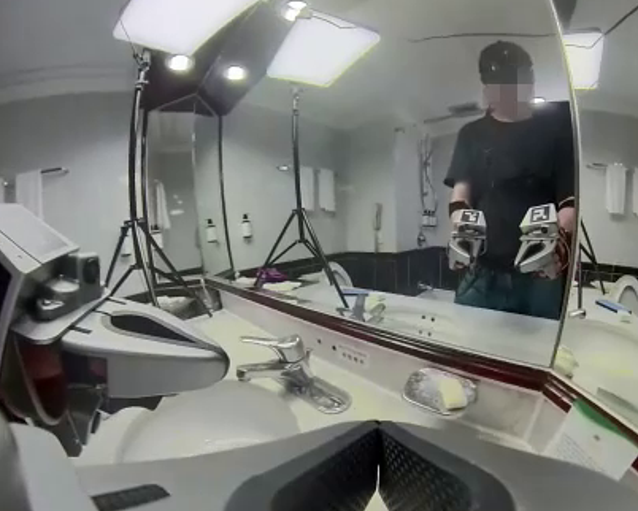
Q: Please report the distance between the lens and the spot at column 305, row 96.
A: 184.3 cm.
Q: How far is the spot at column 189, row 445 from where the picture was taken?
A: 40.5 cm.
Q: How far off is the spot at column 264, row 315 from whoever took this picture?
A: 78.3 cm.
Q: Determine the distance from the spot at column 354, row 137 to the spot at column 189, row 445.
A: 240.3 cm.
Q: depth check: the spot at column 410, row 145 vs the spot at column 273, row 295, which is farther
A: The spot at column 410, row 145.
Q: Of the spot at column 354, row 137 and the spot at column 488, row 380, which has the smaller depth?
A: The spot at column 488, row 380.
